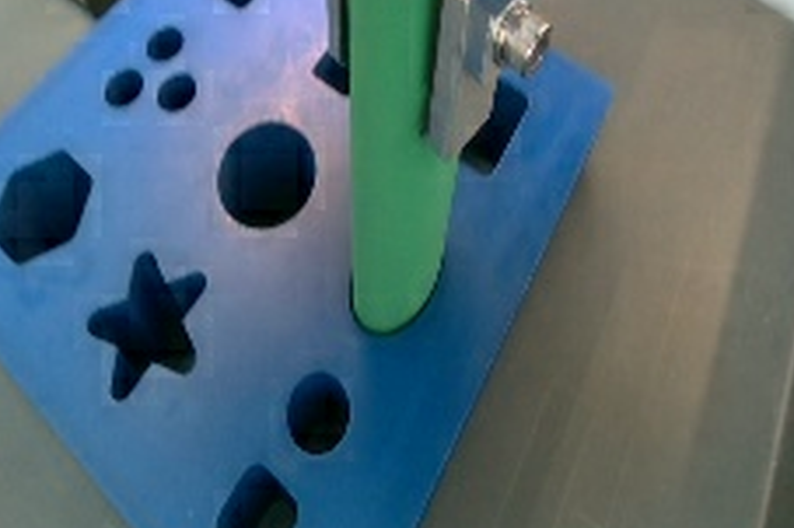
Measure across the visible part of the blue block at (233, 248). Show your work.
Real size ≈ 23.1 cm
Opposite edges: (8, 115), (477, 394)
Size in pixels = √((477 - 8)² + (394 - 115)²) = 546 px
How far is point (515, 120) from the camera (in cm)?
26.9
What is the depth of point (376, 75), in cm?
13.0
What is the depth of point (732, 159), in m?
0.30
